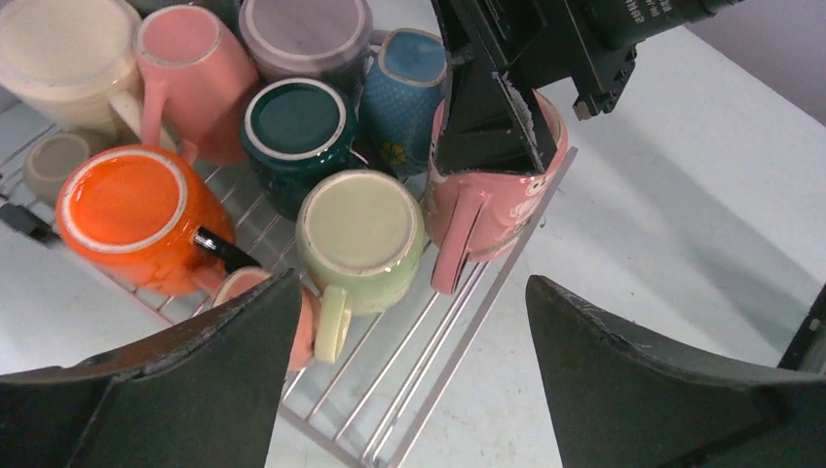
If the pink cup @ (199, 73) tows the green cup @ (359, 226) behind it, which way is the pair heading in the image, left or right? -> left
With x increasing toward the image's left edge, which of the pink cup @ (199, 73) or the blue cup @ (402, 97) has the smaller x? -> the blue cup
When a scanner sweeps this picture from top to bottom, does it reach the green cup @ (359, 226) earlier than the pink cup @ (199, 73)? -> no
